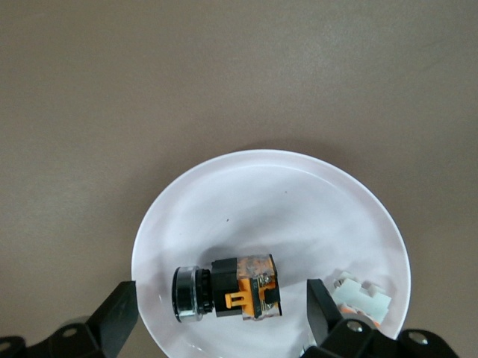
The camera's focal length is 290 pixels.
How far is the plate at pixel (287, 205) from where the fingertips are?
Options: 2 cm | 3 cm | 14 cm | 7 cm
-> 7 cm
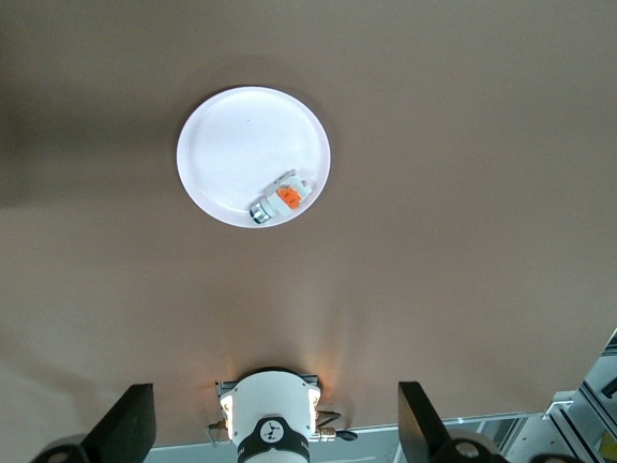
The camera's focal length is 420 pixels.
How far is the plate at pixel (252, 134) from where the fingertips are?
Options: 73 cm | 38 cm
-> 38 cm
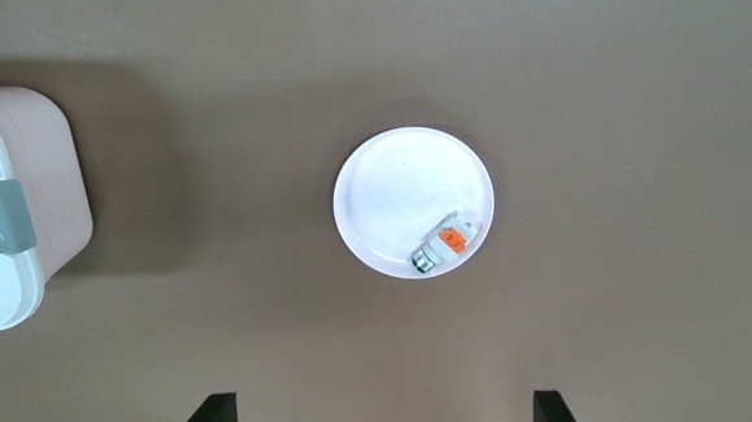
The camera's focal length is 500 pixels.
How far is the plate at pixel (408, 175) from where the fingertips are?
Options: 26 cm | 71 cm | 43 cm
-> 43 cm
